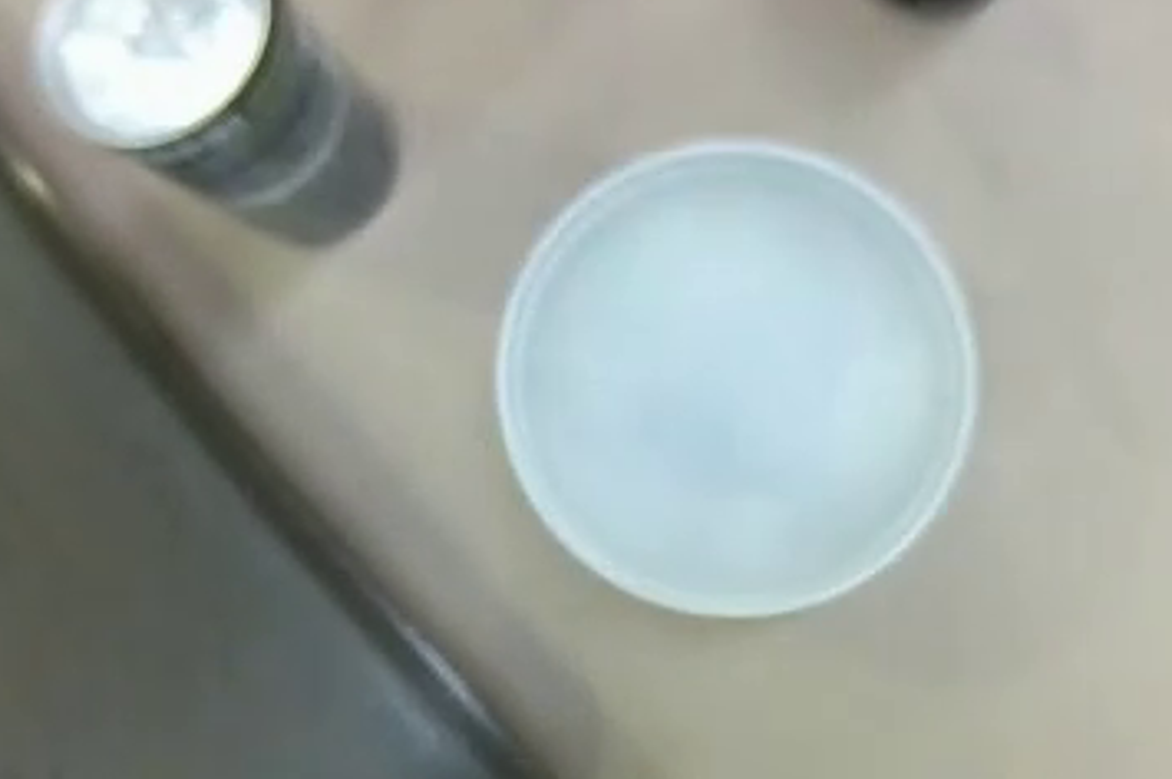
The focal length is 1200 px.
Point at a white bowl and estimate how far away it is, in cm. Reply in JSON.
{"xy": [737, 358], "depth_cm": 30.0}
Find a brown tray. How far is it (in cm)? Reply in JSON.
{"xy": [28, 737], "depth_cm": 32.7}
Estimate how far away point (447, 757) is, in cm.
33.0
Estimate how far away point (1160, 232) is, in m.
0.326
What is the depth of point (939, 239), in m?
0.326
